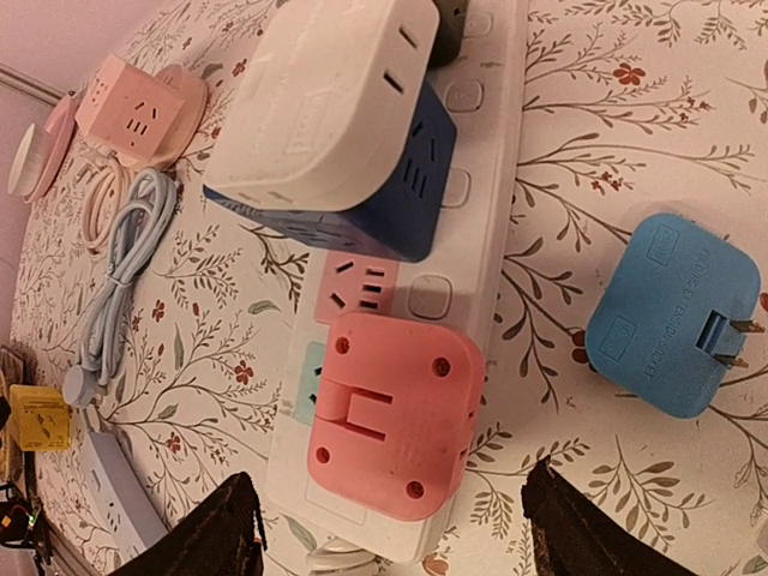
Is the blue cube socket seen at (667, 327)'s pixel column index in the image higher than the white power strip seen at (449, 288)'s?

yes

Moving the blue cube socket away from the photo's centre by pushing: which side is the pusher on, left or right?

left

